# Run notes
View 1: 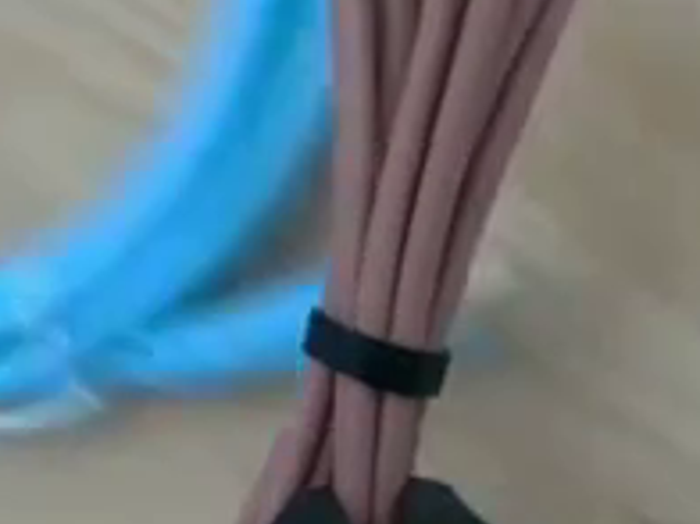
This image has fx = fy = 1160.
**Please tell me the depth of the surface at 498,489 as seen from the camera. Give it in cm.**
15.2

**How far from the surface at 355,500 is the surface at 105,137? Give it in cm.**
10.6

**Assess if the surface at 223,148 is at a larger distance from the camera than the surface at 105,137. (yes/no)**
no

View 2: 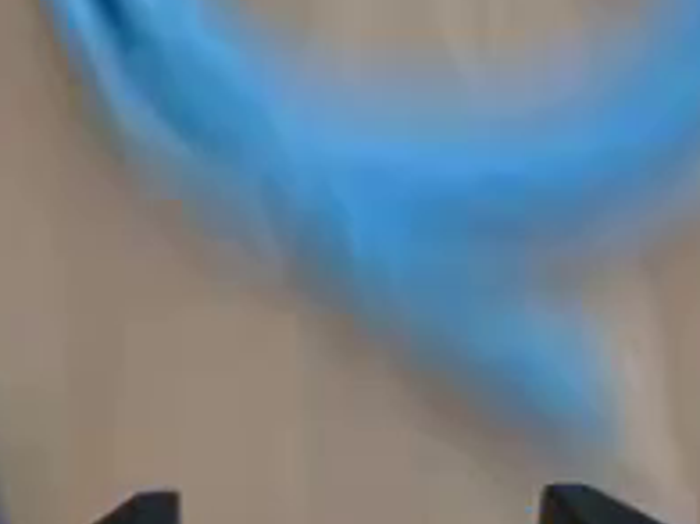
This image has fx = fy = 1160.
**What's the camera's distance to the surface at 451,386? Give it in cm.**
18.1

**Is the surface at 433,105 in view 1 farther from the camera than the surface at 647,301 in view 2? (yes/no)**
no

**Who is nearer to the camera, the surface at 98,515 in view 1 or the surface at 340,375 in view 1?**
surface at 340,375 in view 1

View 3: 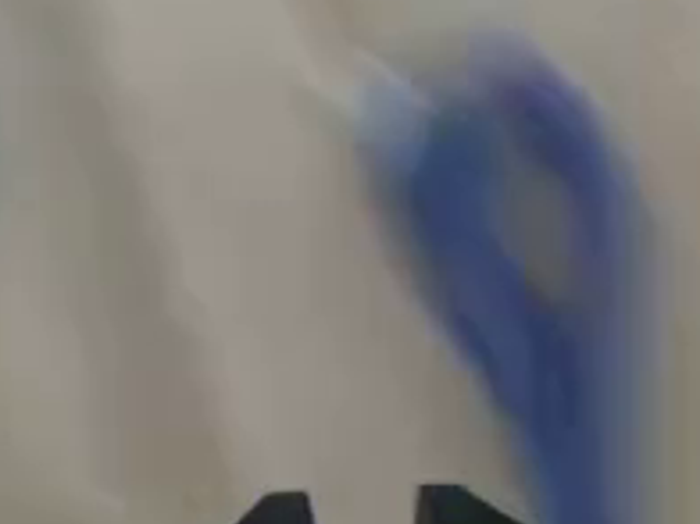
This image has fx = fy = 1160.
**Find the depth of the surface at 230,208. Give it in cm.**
21.8

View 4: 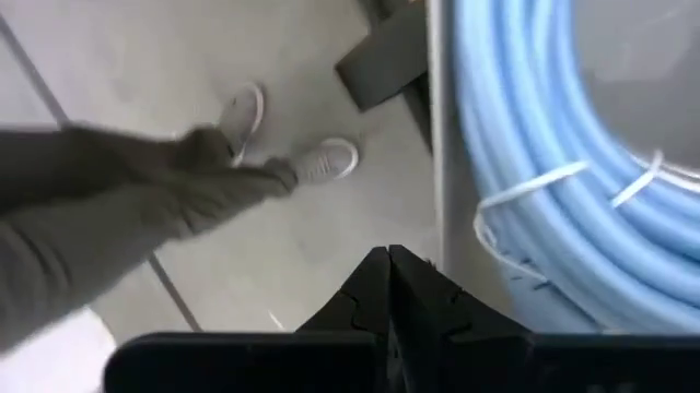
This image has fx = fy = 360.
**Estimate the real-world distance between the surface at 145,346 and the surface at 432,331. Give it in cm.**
4.6

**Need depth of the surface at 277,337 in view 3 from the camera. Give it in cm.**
21.5

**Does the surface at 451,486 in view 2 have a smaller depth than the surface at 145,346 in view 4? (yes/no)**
no

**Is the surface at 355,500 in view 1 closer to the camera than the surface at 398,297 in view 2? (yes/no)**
yes

